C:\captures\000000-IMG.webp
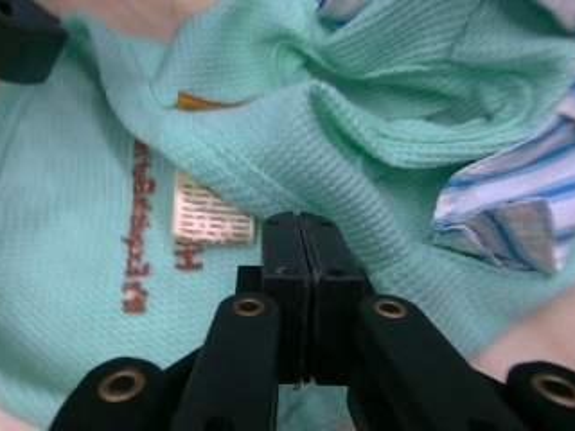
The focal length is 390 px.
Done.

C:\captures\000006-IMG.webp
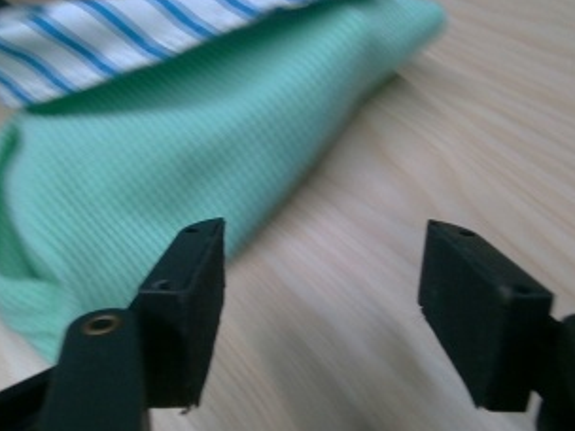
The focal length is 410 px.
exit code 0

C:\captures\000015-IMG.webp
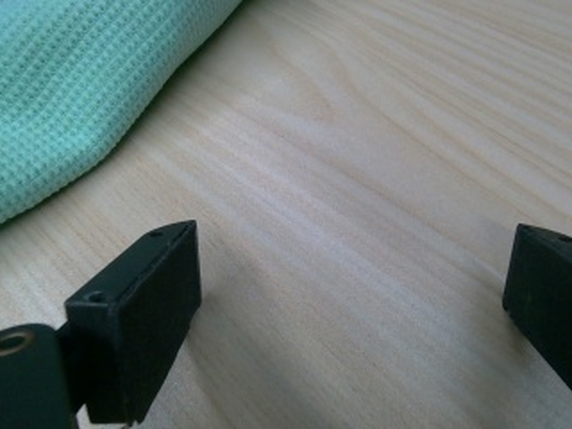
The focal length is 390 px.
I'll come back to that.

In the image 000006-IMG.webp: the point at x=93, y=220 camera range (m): 0.120
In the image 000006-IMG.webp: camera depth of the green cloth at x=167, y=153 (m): 0.126
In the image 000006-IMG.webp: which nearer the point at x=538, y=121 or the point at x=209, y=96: point at x=209, y=96
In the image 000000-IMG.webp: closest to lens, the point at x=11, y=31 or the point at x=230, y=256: point at x=11, y=31
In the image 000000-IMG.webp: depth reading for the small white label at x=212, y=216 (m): 0.112
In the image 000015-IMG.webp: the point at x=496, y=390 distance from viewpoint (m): 0.088
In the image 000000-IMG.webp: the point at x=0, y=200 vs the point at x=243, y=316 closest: point at x=243, y=316
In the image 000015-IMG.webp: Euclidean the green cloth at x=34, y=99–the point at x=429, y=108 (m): 0.127
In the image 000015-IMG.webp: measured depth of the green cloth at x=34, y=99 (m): 0.124
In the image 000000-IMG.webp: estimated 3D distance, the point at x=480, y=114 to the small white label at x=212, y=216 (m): 0.099
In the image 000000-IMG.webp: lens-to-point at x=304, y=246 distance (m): 0.084
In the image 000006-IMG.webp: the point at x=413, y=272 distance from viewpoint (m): 0.132
